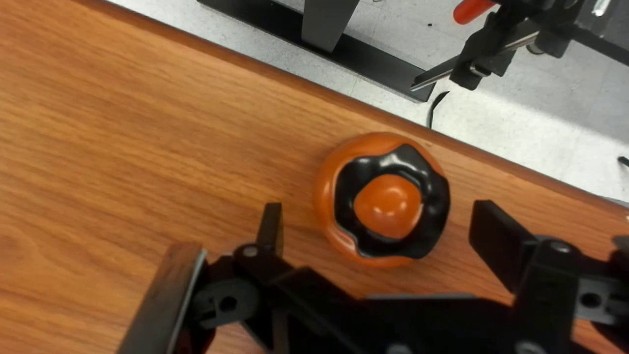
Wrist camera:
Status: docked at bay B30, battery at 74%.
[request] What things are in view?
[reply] An orange and black donut-like object, a wooden tabletop, a black gripper, some black metal equipment, a dark cable and a pale grey floor.
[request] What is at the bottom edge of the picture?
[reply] A black gripper
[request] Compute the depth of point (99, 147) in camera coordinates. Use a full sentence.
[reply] The range from the camera to point (99, 147) is 184mm.
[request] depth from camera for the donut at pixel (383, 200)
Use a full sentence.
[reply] The camera is separated from the donut at pixel (383, 200) by 170mm.
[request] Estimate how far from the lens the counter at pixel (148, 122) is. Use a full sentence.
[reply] The counter at pixel (148, 122) sits 184mm from the camera.
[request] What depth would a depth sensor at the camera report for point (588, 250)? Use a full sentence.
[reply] The distance from the camera to point (588, 250) is 200mm.
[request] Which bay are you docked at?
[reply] I'm docked at bay B30.
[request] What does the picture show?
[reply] A round orange and black object, like a toy donut, sits on a wooden surface between the black fingers of a gripper.
